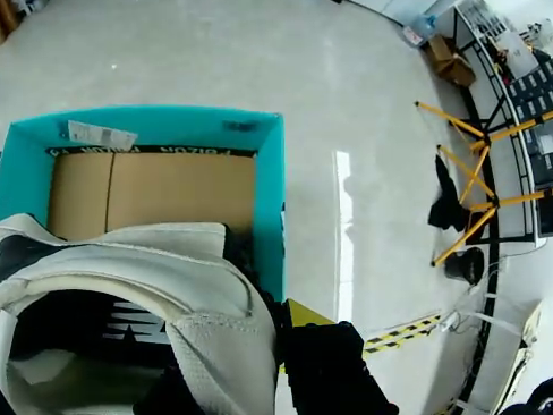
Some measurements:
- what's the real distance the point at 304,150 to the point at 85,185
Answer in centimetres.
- 113 centimetres
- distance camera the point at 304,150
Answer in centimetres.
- 130 centimetres
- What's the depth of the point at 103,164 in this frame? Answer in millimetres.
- 331 millimetres
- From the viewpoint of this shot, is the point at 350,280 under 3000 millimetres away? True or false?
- true
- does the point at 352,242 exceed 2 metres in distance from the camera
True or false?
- false
